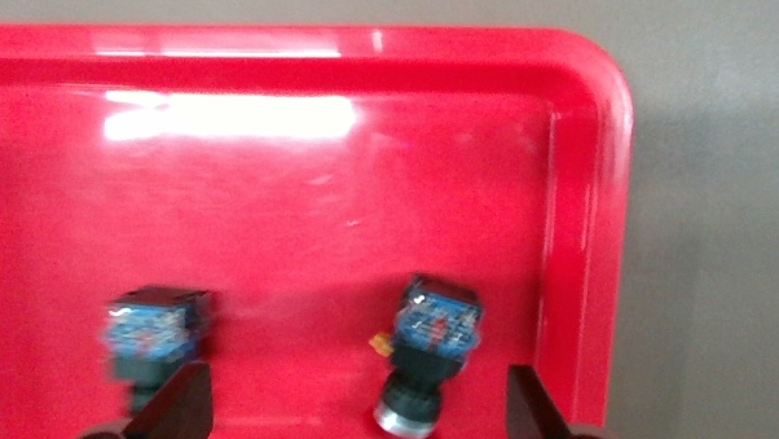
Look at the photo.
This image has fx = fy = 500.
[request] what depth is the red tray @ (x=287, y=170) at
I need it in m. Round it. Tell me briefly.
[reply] Somewhere near 0.24 m.
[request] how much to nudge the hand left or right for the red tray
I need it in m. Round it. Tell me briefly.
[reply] About 0.04 m to the left.
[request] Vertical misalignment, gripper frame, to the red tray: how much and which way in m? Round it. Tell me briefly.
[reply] Approximately 0.07 m up.
